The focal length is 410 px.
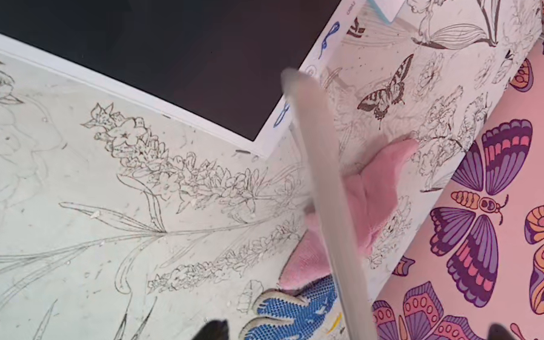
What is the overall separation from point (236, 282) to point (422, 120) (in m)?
0.29

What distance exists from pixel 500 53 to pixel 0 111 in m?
0.62

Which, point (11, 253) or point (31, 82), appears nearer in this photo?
point (31, 82)

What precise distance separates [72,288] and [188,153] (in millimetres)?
110

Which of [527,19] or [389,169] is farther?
[527,19]

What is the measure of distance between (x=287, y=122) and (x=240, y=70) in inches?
2.90

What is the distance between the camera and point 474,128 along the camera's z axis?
0.65 metres

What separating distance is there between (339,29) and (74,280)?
256mm

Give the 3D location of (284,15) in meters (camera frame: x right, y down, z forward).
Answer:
(0.010, -0.107, 0.295)

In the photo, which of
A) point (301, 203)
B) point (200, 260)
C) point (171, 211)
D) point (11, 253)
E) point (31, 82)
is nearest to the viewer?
point (31, 82)

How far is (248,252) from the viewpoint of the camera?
1.380 feet

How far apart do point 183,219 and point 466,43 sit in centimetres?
40.0

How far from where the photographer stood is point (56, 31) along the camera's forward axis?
22.3cm

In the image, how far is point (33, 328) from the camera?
0.32m

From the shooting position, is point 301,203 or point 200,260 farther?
point 301,203

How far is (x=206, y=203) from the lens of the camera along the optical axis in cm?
35.2

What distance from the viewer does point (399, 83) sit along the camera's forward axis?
1.424 feet

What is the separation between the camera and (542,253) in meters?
0.63

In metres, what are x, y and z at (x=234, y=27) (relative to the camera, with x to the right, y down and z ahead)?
(-0.023, -0.091, 0.277)

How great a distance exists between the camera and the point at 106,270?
327mm

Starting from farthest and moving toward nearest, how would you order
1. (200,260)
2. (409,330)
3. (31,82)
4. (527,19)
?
(409,330), (527,19), (200,260), (31,82)

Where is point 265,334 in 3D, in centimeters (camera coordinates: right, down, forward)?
(-0.1, 17.6, 51.6)

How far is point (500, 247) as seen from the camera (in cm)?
66.5
